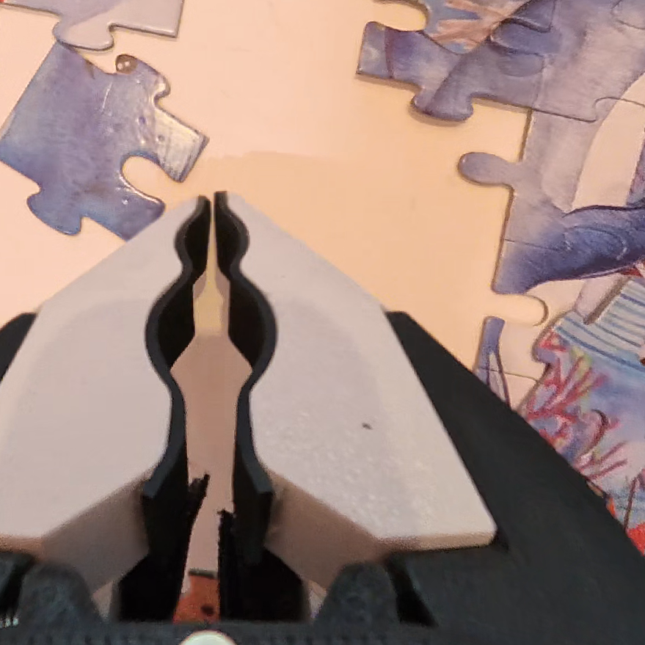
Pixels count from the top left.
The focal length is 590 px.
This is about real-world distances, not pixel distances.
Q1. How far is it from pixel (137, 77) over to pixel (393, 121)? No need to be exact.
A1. 7cm.

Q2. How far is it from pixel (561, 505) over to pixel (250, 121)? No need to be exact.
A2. 11cm.

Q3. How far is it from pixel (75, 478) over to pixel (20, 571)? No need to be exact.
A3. 1cm.

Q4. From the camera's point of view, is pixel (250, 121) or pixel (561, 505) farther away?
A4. Pixel (250, 121).

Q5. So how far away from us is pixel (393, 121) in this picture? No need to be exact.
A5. 16cm.

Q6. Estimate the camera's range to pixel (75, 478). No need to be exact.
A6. 7cm.

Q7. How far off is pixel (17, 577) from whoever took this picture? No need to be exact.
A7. 6cm.

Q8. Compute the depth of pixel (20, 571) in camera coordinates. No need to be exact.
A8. 6cm.

